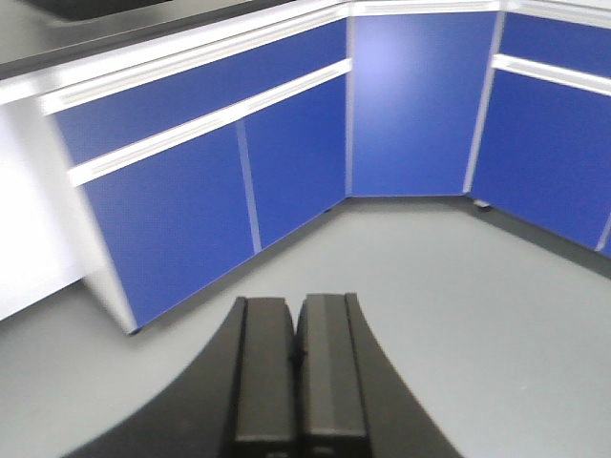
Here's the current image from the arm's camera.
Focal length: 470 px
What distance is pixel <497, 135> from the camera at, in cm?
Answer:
134.1 centimeters
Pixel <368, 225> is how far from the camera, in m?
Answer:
1.534 meters
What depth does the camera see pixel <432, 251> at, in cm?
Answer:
141.3 centimeters
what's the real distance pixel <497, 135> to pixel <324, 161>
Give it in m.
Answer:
0.494 meters
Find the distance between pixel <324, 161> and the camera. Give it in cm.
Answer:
136.4 centimeters
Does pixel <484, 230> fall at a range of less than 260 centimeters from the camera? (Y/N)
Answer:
Y
